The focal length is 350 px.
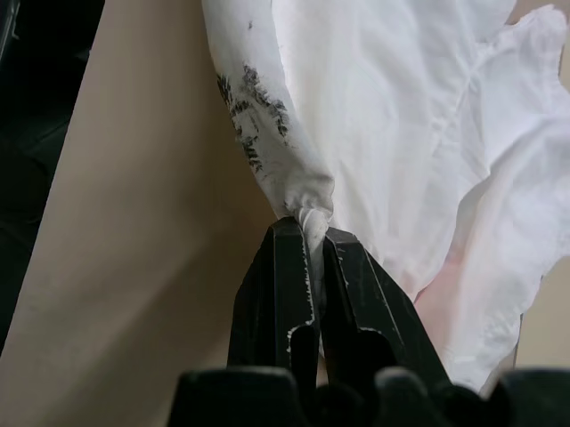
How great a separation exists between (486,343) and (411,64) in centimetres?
17.5

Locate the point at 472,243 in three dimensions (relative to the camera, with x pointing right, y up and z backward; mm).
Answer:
(115, -18, -211)

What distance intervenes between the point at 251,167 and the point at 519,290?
227mm

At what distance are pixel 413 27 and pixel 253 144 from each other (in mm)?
128

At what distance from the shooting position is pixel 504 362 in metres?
0.243

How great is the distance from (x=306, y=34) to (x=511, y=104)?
0.200 meters

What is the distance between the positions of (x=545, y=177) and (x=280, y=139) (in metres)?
0.271

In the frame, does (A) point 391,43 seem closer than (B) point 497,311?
Yes

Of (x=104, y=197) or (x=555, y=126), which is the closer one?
(x=104, y=197)

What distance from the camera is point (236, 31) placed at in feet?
0.263

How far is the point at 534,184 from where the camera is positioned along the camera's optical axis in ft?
0.846

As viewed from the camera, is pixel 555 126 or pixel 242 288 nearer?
pixel 242 288

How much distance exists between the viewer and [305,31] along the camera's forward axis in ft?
0.390

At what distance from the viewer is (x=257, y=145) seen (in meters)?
0.087

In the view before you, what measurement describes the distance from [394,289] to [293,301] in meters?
0.021

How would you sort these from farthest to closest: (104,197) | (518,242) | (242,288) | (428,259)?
(518,242) → (428,259) → (104,197) → (242,288)

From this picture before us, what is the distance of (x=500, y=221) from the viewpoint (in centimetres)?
23.1

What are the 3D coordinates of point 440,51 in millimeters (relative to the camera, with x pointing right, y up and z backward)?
(83, 84, -181)

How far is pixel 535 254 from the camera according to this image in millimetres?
248

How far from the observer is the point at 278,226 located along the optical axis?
0.083m

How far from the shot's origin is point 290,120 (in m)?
0.084

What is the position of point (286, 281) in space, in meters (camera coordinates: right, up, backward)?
(0.001, -0.013, -0.066)

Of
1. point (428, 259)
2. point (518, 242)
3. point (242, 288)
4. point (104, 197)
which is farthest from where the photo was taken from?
point (518, 242)
